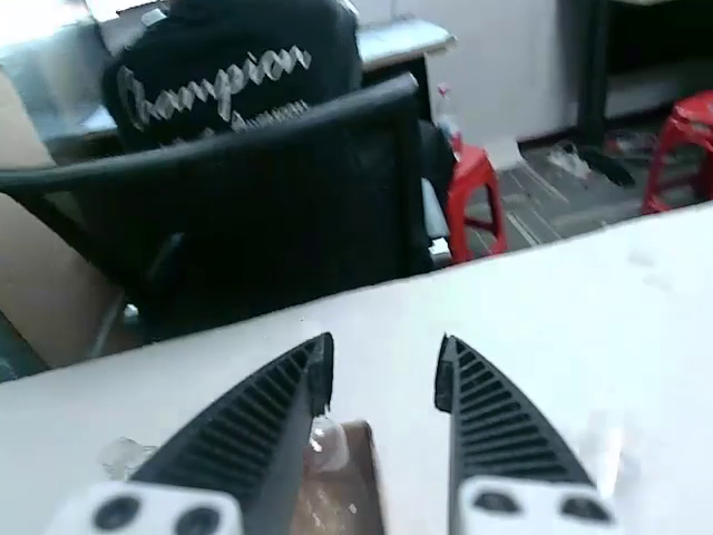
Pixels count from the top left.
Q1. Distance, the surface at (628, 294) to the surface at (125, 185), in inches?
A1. 19.6

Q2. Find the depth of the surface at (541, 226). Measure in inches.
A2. 65.8

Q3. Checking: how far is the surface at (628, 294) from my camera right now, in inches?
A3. 17.7

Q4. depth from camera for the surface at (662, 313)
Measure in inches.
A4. 16.7

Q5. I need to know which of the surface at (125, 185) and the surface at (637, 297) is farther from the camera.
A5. surface at (125, 185)

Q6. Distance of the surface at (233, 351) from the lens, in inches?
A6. 19.3

